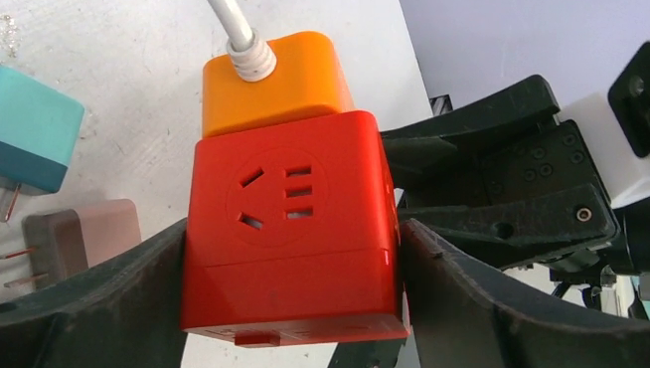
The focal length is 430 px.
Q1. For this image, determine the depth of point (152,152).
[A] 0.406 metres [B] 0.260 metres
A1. [B] 0.260 metres

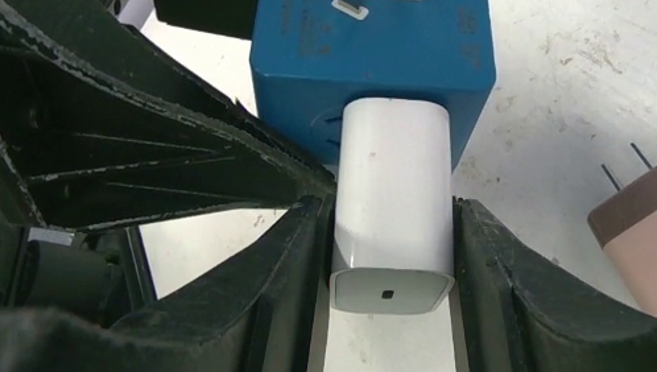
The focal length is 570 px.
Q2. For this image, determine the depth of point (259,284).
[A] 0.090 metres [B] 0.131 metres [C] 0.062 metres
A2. [A] 0.090 metres

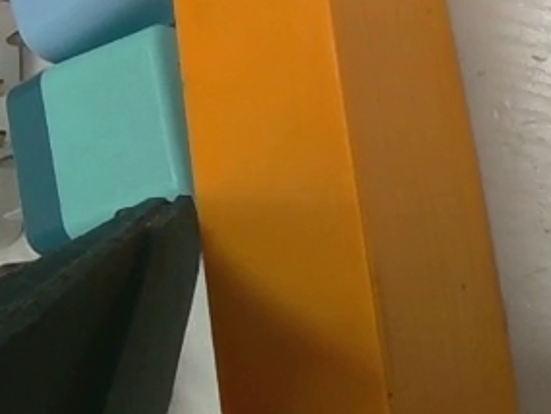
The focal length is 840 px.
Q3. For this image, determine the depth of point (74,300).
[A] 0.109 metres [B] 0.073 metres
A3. [A] 0.109 metres

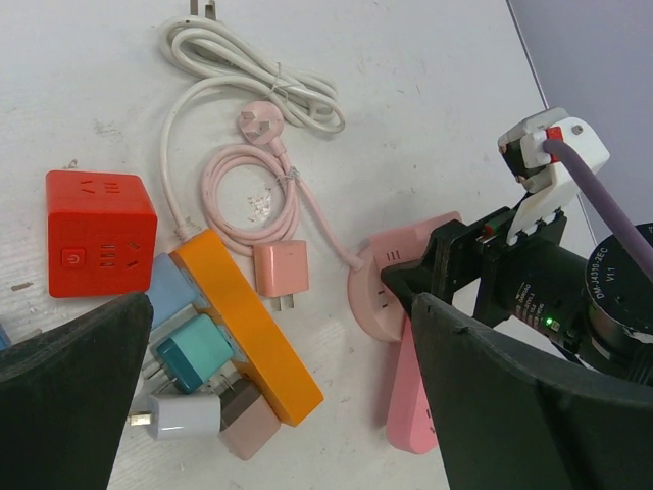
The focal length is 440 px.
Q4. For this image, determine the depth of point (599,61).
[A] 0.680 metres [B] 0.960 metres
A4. [A] 0.680 metres

